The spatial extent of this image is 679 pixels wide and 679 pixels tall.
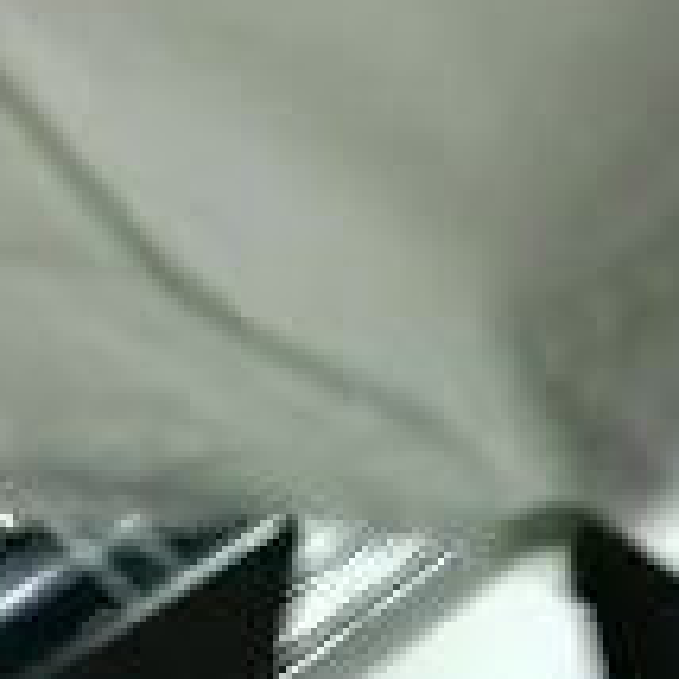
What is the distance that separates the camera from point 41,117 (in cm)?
24.2

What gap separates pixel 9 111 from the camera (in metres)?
0.239

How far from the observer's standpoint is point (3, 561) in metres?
0.264

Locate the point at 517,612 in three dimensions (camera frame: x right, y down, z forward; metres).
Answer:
(0.041, 0.063, 0.348)

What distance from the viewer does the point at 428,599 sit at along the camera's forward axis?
329 mm

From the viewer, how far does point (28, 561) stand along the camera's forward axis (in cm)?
26.6

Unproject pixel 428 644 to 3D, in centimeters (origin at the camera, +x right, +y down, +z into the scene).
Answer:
(1.9, 6.7, 33.4)

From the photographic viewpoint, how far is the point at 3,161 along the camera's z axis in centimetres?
24.2

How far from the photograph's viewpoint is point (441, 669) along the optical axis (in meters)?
0.339

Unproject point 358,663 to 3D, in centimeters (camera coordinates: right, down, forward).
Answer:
(0.4, 6.9, 32.3)

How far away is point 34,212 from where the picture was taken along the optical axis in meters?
0.247

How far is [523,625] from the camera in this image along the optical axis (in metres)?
0.351
